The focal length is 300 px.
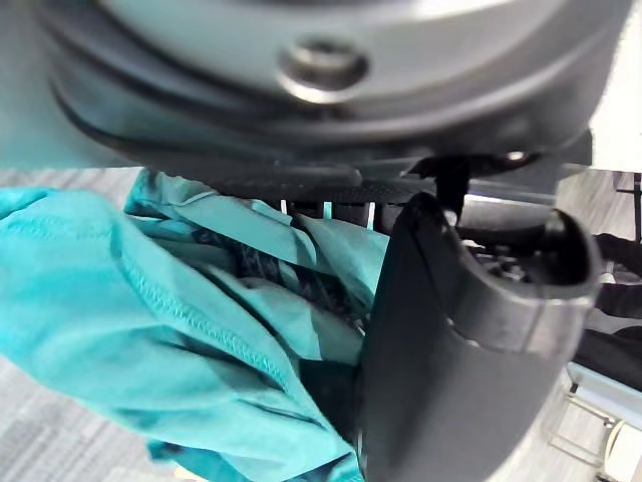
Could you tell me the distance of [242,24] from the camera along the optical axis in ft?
0.123

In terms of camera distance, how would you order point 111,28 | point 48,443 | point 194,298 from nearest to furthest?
point 111,28 < point 194,298 < point 48,443

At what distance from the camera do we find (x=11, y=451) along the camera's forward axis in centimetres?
50.2

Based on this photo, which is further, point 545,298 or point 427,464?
point 427,464

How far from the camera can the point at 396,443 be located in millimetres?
63

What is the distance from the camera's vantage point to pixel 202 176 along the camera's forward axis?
0.068 meters

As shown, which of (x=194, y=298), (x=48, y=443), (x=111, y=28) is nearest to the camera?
(x=111, y=28)

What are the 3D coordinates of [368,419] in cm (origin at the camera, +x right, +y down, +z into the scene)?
(0.8, 3.7, 7.0)

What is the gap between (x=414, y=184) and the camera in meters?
0.070

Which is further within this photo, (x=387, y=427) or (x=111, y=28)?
(x=387, y=427)

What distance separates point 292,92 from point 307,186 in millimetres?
29

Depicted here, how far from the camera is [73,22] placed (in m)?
0.037

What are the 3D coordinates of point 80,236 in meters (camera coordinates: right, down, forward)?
(-0.071, -0.006, 0.084)

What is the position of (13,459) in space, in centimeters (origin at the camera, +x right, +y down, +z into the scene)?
(-56.7, 35.4, 50.7)

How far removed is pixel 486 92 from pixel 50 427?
0.793 metres

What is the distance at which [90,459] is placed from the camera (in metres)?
0.587

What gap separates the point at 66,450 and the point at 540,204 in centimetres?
82.5

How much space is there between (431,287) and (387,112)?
0.029m

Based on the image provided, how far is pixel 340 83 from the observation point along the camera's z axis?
0.045 metres

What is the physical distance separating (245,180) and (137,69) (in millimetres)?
30

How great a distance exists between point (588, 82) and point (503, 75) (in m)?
0.015

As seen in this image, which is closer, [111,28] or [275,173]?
[111,28]

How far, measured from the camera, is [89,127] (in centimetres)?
5.2
